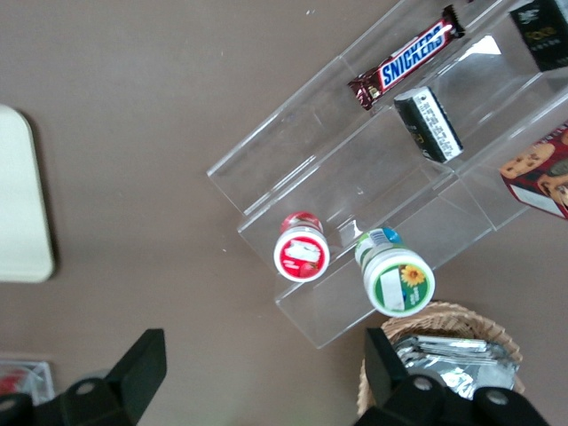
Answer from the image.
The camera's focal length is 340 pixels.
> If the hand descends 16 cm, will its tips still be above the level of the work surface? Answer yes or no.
yes
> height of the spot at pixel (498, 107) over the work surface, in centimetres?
2.0 cm
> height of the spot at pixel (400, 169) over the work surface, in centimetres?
8.0 cm
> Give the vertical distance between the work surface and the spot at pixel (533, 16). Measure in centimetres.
12.1 cm
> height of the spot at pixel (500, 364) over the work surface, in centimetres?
8.1 cm
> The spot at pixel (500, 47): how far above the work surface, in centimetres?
2.8 cm
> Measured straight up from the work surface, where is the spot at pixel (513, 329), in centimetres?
0.0 cm
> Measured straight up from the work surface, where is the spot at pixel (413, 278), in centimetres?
23.3 cm
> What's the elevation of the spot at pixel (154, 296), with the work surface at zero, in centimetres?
0.0 cm
